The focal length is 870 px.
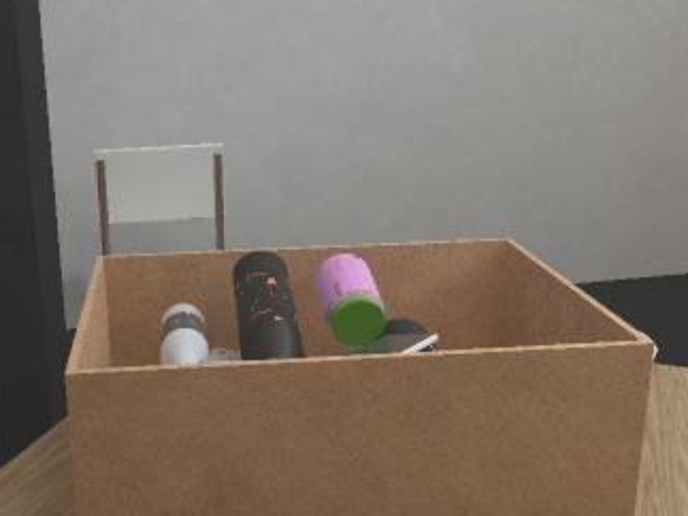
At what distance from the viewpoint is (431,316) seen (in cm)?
132.0

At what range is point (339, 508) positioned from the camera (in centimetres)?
93.2

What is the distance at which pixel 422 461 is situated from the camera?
93.3 cm

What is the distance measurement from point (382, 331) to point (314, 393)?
0.258m

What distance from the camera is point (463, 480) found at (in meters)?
0.949

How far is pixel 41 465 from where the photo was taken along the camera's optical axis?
108.1 cm

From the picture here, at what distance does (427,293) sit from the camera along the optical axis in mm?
1308

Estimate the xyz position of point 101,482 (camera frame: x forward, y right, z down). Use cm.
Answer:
(87.2, -24.8, 23.0)

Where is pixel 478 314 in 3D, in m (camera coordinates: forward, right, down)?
(1.334, 0.197, 0.084)

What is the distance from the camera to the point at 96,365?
3.443 ft

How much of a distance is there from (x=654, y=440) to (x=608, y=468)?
0.258m

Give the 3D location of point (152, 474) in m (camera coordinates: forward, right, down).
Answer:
(0.880, -0.196, 0.222)

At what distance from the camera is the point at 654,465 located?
1.140 meters

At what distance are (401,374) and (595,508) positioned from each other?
278 millimetres

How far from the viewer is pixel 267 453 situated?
897 millimetres
